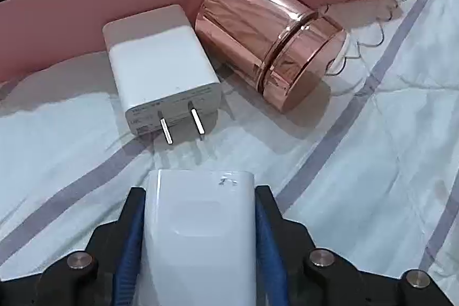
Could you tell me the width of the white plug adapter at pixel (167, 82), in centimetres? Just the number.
3.8
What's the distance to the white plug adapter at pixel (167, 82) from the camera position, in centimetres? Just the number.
12.6
